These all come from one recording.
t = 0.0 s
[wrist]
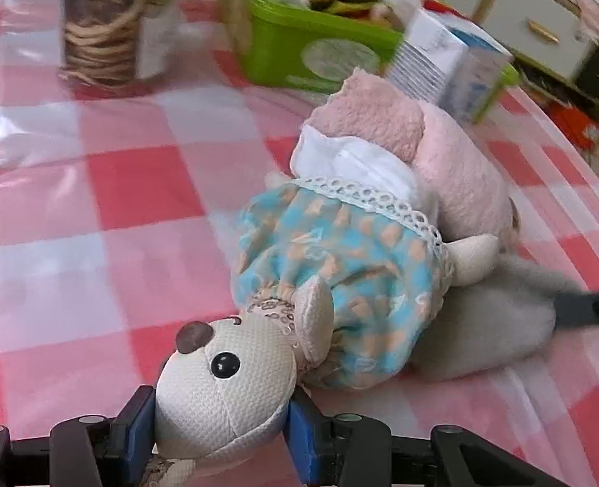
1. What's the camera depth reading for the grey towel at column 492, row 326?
About 0.214 meters
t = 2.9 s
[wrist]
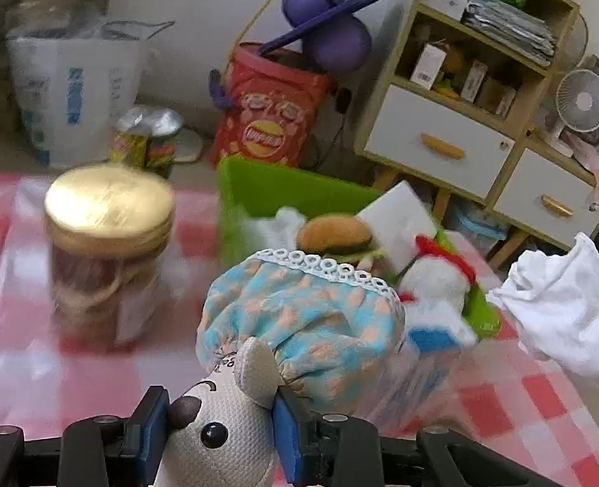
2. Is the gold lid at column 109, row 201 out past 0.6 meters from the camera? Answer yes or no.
No
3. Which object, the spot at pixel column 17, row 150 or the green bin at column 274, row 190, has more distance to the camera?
The spot at pixel column 17, row 150
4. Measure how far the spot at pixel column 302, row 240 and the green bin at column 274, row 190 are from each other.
About 0.110 meters
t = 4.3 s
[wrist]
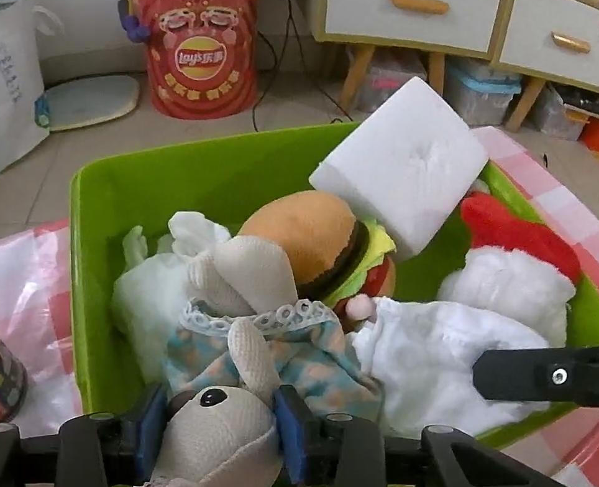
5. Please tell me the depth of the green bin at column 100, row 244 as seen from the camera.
About 0.224 meters
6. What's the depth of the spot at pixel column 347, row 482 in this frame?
About 0.074 meters
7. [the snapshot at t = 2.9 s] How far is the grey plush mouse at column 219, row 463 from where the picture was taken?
About 0.117 meters
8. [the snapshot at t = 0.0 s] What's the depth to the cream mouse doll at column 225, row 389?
About 0.123 meters
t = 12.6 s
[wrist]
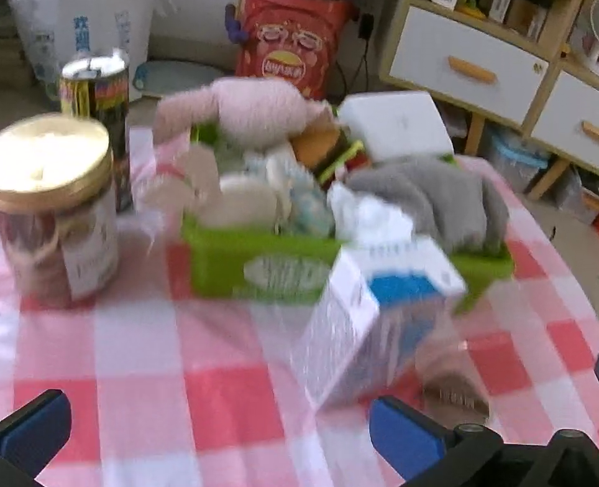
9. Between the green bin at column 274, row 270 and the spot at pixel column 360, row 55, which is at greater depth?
The spot at pixel column 360, row 55
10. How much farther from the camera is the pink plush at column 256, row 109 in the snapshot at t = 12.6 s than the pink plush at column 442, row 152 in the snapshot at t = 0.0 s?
0.136 meters
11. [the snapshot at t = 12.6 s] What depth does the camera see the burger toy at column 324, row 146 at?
About 0.373 meters
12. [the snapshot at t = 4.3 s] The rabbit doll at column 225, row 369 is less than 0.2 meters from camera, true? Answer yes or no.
Yes
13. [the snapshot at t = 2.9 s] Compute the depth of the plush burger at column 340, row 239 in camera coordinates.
About 0.395 meters
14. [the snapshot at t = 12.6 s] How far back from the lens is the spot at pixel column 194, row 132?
About 0.356 meters
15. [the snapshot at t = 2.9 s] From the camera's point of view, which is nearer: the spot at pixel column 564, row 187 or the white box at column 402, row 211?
The white box at column 402, row 211
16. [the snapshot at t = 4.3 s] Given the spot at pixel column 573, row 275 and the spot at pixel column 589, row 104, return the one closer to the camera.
The spot at pixel column 573, row 275
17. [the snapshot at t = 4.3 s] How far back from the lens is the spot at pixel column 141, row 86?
About 1.068 meters
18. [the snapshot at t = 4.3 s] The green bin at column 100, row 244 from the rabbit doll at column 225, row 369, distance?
About 0.115 meters
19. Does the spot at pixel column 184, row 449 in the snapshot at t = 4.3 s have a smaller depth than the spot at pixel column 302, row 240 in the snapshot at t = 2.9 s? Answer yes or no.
Yes
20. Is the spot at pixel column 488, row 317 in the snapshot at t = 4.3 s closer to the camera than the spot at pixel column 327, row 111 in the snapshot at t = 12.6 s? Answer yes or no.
Yes
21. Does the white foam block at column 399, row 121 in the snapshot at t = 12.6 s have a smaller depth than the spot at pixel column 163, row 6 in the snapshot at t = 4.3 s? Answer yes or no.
Yes
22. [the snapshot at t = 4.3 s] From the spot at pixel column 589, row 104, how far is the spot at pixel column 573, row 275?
About 1.089 meters
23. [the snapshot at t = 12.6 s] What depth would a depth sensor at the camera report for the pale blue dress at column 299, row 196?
About 0.326 meters
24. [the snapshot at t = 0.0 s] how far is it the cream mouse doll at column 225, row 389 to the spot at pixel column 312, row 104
About 0.254 meters
